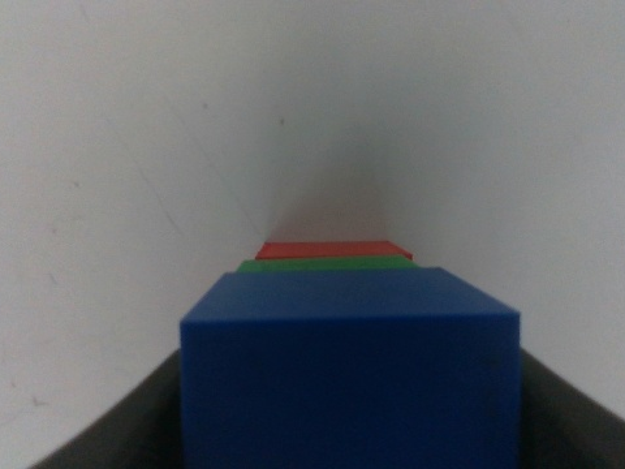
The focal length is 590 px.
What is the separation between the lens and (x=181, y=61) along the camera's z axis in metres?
0.230

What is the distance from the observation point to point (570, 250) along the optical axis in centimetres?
23.0

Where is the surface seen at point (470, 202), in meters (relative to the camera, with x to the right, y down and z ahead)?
(0.062, -0.013, 0.230)

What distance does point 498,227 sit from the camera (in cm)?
23.1

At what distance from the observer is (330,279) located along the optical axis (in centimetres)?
14.2

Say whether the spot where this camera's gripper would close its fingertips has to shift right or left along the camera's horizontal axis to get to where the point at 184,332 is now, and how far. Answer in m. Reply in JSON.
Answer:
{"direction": "left", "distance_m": 0.027}

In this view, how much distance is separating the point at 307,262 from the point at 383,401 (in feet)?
0.371

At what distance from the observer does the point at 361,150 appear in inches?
9.07

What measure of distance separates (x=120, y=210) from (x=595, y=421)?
0.195 m

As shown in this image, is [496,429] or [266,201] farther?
[266,201]

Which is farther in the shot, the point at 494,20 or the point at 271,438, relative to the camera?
the point at 494,20

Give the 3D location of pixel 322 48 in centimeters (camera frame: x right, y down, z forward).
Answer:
(0.4, -7.2, 22.8)

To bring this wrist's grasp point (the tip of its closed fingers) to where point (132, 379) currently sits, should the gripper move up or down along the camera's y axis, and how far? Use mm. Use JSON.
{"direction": "down", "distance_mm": 29}

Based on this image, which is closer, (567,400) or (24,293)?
(567,400)

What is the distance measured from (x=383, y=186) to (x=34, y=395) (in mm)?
163

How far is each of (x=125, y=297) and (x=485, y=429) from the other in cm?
17.5

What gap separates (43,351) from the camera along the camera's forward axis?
240 mm

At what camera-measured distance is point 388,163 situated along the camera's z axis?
230 mm

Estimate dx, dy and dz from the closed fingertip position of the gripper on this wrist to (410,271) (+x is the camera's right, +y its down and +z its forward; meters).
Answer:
(0.018, -0.020, 0.031)

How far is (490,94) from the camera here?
8.95 inches

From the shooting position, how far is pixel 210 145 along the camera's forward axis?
0.232m

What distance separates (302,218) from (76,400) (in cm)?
11.7

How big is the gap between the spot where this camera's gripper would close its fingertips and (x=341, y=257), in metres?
0.103

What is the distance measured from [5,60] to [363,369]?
207mm

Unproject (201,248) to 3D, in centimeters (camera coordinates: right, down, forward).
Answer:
(-4.4, 0.5, 23.5)
